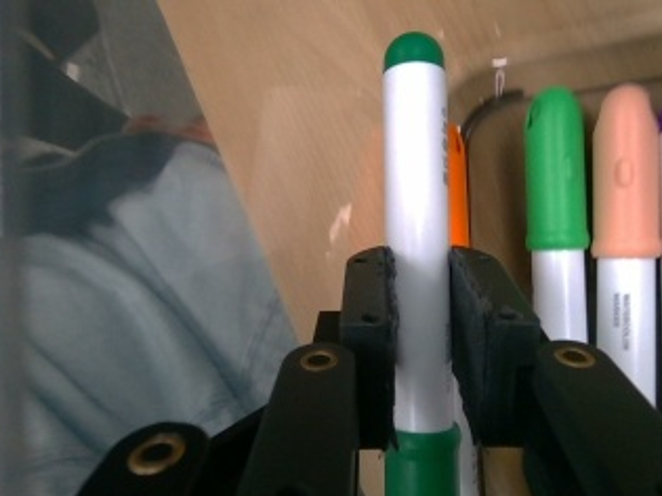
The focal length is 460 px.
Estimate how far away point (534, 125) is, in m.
0.133
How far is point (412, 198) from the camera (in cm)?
10.5
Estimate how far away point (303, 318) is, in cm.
18.0
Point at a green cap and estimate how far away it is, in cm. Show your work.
Pixel: (555, 135)
Edge pixels: (557, 87), (557, 249)
Apparent span = 249 − 87 = 162 px
Real span ≈ 4.7 cm
Depth = focal length × real span ÷ apparent span = 460 × 4.7 ÷ 162 = 13.3 cm
